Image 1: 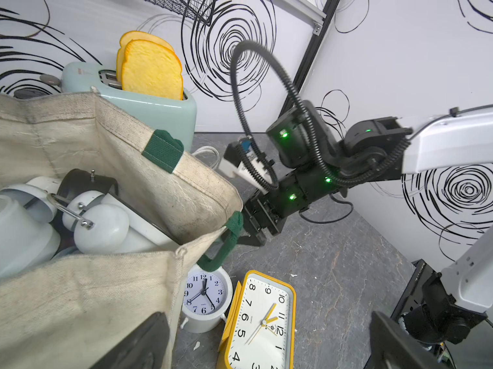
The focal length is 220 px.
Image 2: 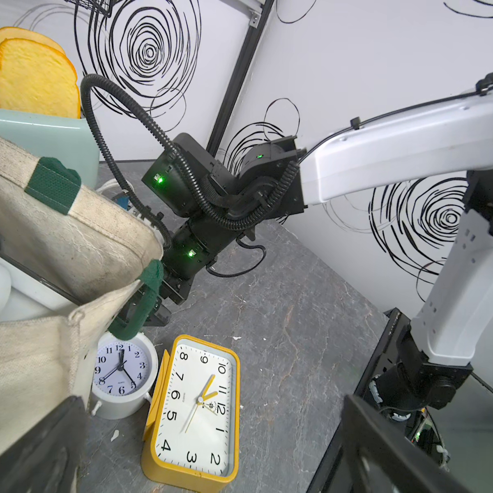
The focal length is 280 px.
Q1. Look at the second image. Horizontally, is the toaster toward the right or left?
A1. left

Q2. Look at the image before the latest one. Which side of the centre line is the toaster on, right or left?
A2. left

